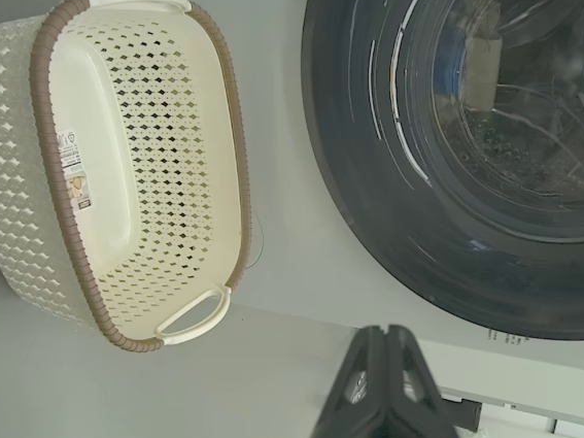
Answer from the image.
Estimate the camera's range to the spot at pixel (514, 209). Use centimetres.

48.6 centimetres

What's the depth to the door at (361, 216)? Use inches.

19.8 inches

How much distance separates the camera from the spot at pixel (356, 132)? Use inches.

19.9 inches

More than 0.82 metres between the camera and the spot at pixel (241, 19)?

No

